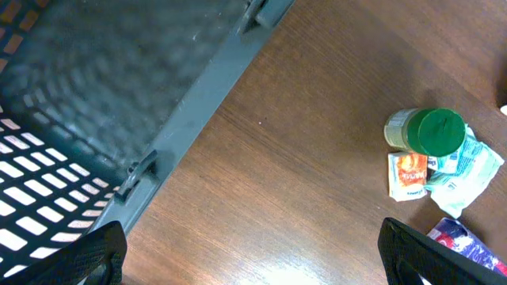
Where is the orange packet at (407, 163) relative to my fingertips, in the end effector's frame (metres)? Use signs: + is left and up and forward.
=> (-0.241, -0.134, 0.277)
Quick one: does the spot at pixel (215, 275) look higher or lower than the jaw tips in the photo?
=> Lower
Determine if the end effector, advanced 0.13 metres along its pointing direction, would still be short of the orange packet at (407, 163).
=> Yes
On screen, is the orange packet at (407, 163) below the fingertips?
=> No
